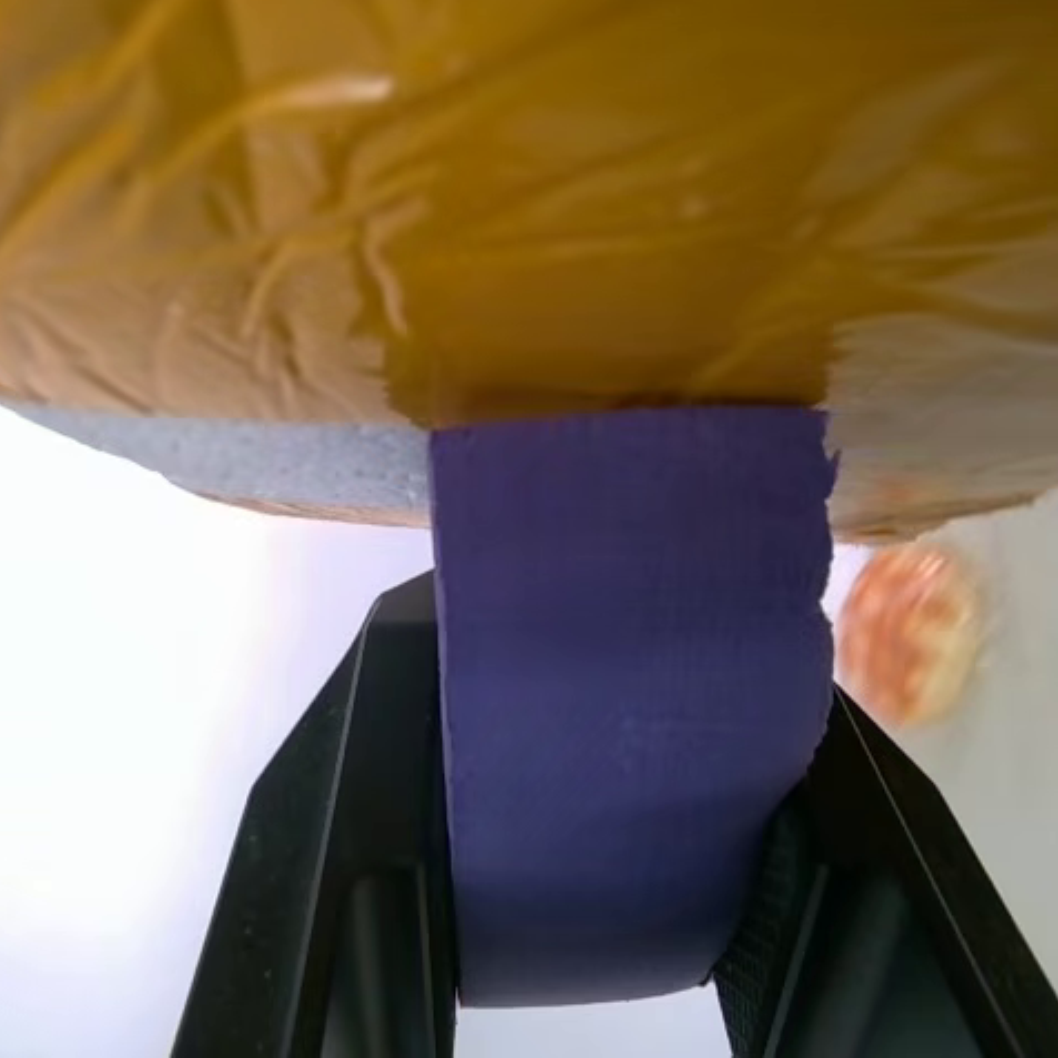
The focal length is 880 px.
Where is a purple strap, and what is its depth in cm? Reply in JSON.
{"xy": [632, 701], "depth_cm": 6.0}
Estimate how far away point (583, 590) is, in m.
0.059
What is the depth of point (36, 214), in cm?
5.3
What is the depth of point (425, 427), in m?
0.064
